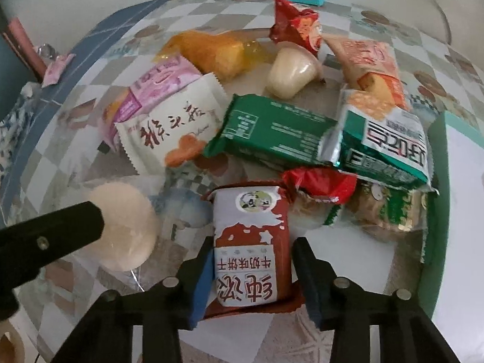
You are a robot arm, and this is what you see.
Question: Edge to edge, how wide is the red-and-white biscuit packet at (x=250, y=229) (cm)? Just the number.
Answer: 4

Question: Nearer to camera: the jelly cup at (x=292, y=74), or the red-and-white biscuit packet at (x=250, y=229)?
Answer: red-and-white biscuit packet

